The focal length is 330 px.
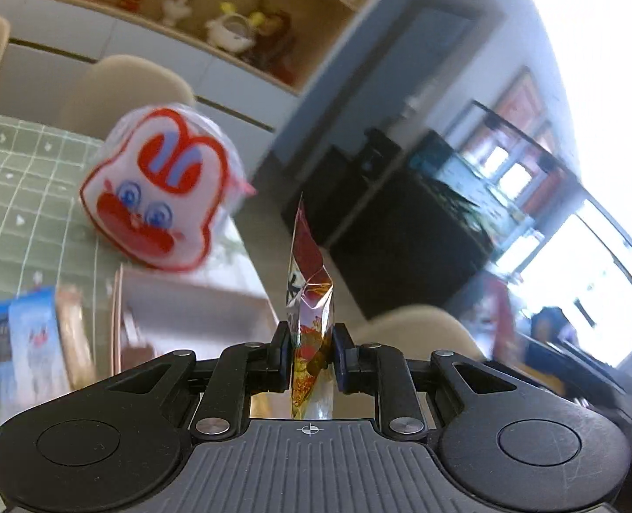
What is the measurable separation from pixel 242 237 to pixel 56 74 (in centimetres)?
145.8

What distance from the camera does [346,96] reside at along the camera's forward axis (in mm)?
2885

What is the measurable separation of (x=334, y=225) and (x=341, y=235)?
0.12 meters

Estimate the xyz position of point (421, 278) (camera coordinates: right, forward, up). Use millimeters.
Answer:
(666, 2001, -141)

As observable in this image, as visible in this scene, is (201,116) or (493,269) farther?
(493,269)

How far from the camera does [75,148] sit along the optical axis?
439 millimetres

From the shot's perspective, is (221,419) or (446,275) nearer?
(221,419)

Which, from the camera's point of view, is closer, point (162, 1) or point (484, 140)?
point (162, 1)

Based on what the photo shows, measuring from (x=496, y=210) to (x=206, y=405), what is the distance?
223.5 cm

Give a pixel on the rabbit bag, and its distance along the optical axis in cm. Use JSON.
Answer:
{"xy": [163, 190], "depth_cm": 35.7}

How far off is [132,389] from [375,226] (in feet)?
7.65

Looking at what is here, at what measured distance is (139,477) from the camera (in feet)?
0.14

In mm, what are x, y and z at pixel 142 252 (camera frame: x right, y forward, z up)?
(-228, 389, 4)

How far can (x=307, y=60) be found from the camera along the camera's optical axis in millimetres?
1285

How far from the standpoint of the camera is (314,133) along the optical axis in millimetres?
3080

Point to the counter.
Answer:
(13,190)

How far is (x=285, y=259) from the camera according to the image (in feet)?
7.06

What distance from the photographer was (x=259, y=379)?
9.4cm

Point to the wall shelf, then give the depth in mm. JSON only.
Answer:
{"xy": [202, 28], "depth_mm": 1097}

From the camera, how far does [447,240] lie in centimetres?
188.8

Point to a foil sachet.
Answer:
(310, 296)
